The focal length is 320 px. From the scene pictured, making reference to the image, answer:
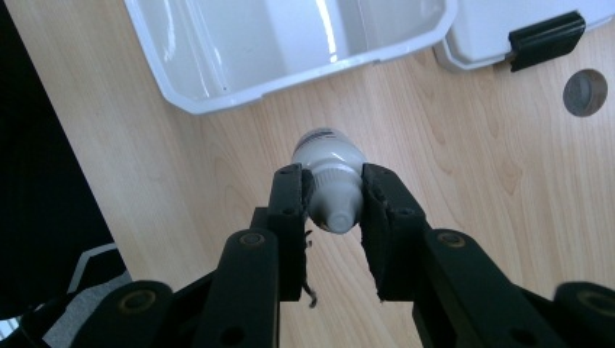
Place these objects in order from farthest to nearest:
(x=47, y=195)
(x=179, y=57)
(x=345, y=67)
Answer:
(x=47, y=195) > (x=179, y=57) > (x=345, y=67)

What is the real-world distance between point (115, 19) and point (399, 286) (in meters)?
0.324

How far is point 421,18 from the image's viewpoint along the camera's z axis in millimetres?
213

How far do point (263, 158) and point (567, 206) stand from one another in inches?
13.43

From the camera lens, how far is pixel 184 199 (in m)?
0.310

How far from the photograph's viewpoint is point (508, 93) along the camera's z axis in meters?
0.322

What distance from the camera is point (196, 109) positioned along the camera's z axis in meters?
0.179

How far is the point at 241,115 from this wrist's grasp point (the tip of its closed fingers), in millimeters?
212

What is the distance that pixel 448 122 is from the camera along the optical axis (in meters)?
0.321

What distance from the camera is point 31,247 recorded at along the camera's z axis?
39.4 cm

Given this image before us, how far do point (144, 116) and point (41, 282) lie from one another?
295 mm

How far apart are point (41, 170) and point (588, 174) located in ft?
2.112

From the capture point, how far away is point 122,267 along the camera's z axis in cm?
43.7

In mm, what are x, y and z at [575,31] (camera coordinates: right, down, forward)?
(249, -132, 291)

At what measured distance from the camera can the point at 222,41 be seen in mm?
289

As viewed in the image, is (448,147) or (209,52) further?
(448,147)

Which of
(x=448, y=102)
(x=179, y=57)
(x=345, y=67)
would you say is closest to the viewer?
(x=345, y=67)

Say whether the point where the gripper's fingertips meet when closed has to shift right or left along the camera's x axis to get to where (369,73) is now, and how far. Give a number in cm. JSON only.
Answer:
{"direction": "right", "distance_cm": 5.2}

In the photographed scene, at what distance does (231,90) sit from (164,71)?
12.8cm

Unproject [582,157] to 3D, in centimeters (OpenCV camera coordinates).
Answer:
(30.1, -1.8, 34.2)

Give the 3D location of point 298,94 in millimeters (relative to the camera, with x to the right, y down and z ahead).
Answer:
(-9, -76, 303)

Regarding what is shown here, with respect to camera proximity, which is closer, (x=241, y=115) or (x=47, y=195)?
(x=241, y=115)

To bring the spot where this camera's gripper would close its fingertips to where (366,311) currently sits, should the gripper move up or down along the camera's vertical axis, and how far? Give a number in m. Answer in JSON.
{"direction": "down", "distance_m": 0.146}

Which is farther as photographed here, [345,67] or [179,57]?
[179,57]

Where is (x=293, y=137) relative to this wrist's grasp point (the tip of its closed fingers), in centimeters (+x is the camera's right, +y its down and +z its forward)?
(-2.2, -4.2, 19.6)

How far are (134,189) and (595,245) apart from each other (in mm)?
508

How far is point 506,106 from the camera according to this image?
12.78 inches
